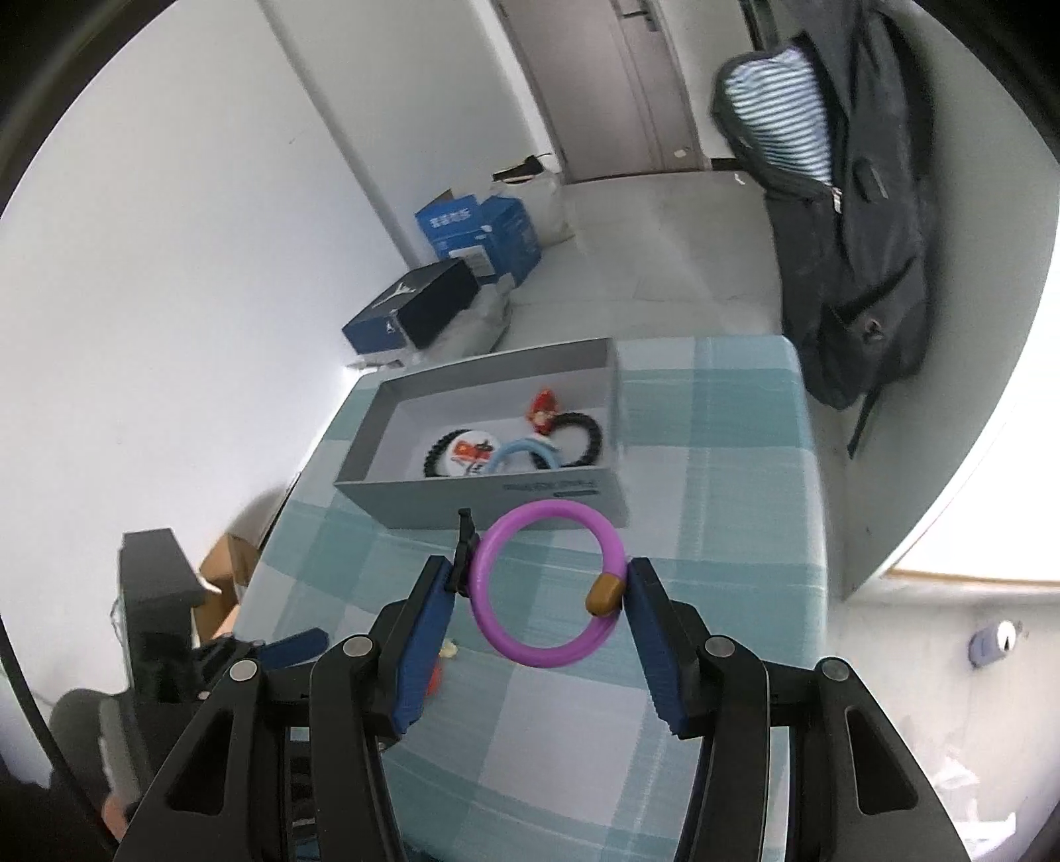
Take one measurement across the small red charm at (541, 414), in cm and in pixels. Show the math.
Actual span ≈ 3.1 cm
Endpoints: (534, 430), (553, 392)
Apparent span = √((553 − 534)² + (430 − 392)²) = 42 px
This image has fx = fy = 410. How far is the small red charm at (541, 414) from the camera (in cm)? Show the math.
Depth = focal length × actual span / apparent span = 410 × 3.1 / 42 = 30.3 cm
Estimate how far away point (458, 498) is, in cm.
23.0
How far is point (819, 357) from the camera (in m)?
0.358
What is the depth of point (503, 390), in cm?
29.0
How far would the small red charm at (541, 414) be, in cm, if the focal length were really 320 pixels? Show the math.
Depth = focal length × actual span / apparent span = 320 × 3.1 / 42 = 23.6 cm
